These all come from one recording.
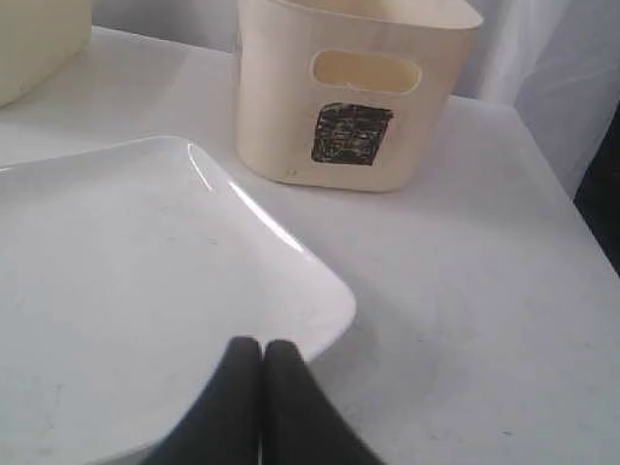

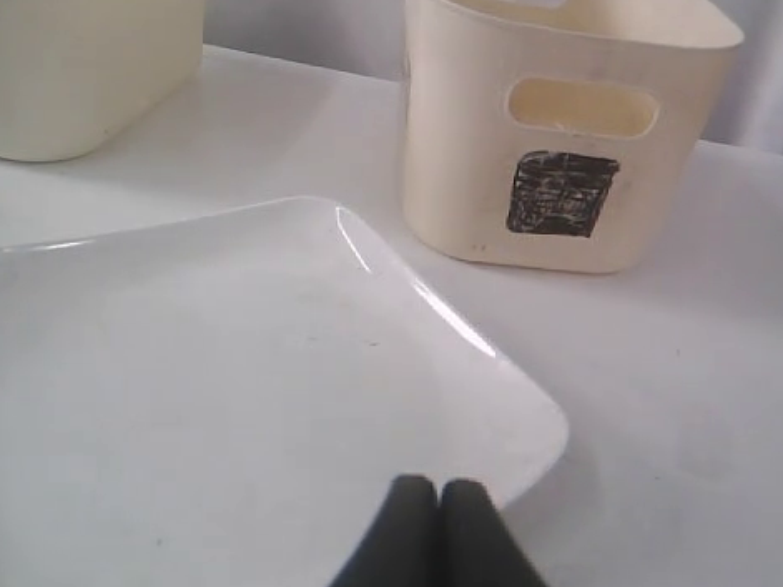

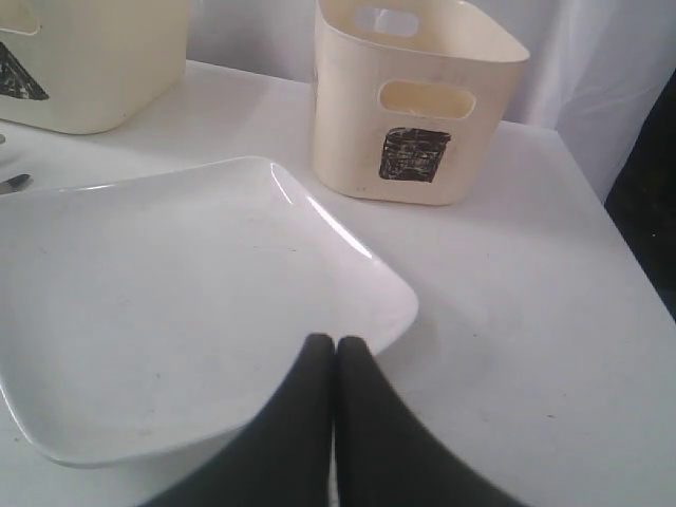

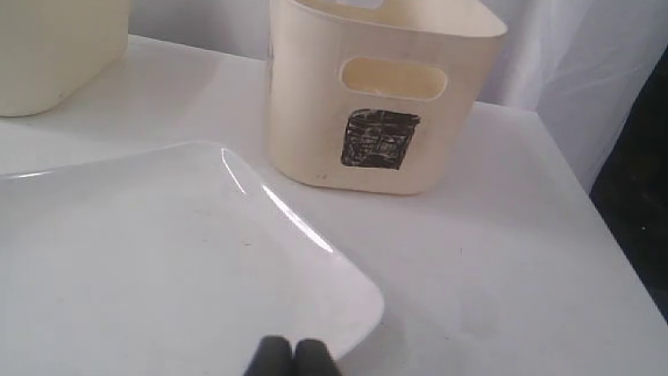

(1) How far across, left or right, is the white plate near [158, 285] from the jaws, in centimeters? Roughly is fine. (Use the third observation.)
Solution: left by 12
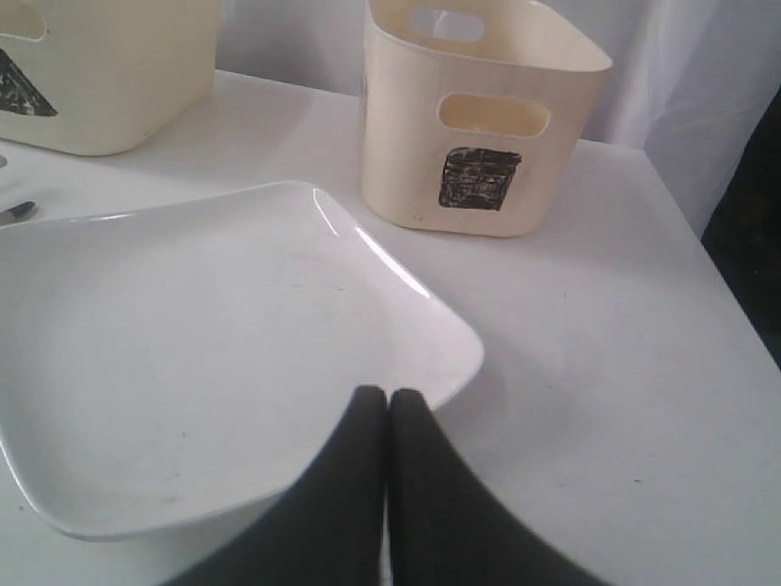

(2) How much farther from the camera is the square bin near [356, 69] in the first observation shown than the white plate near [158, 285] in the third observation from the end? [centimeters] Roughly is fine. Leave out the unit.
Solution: 9
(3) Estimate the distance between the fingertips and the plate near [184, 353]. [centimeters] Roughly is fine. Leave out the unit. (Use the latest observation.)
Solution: 26
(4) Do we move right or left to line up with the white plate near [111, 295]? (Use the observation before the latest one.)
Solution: left
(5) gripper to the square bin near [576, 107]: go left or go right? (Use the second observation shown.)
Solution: right
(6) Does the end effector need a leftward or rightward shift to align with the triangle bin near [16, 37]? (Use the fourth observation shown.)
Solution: left
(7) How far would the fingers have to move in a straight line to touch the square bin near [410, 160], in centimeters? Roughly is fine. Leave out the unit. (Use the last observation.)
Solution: 34
